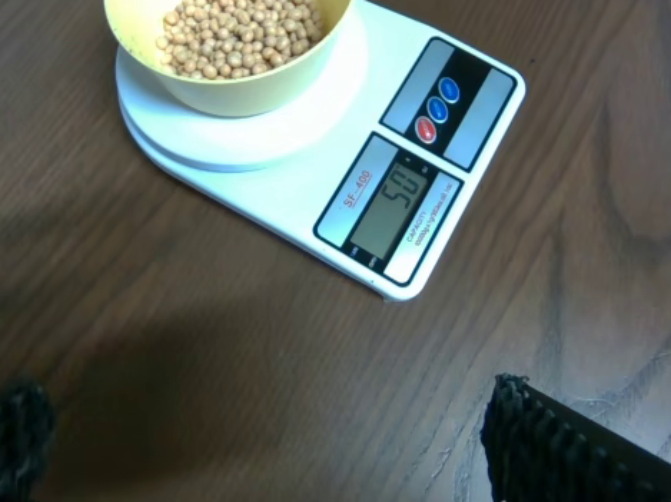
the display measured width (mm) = 20
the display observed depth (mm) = 244
